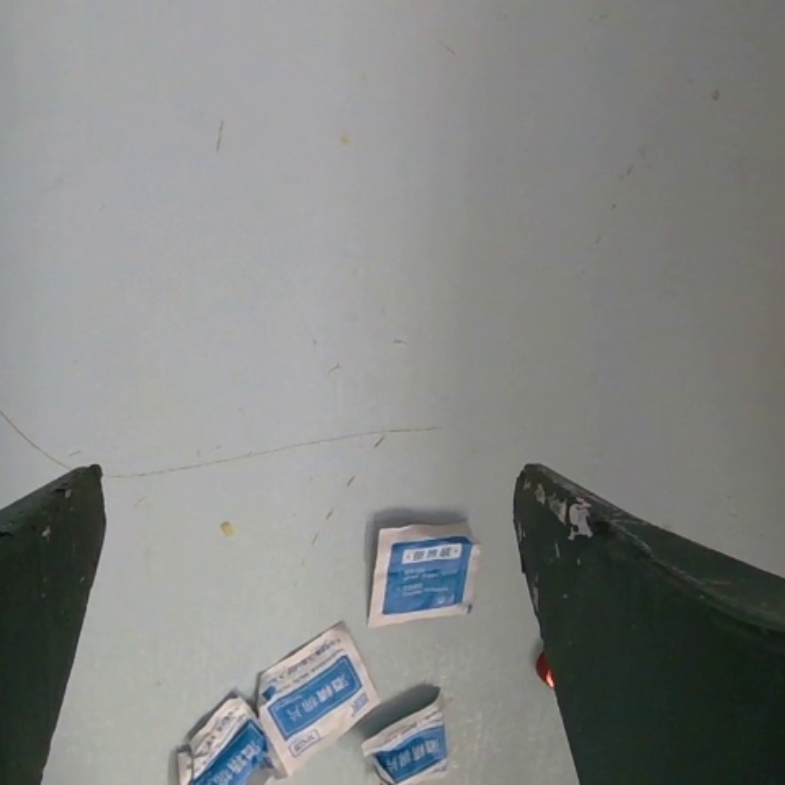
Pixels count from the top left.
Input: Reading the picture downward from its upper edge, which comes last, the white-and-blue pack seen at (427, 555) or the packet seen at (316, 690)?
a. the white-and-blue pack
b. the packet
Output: b
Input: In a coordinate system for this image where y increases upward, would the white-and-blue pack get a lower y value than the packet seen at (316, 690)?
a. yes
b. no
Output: b
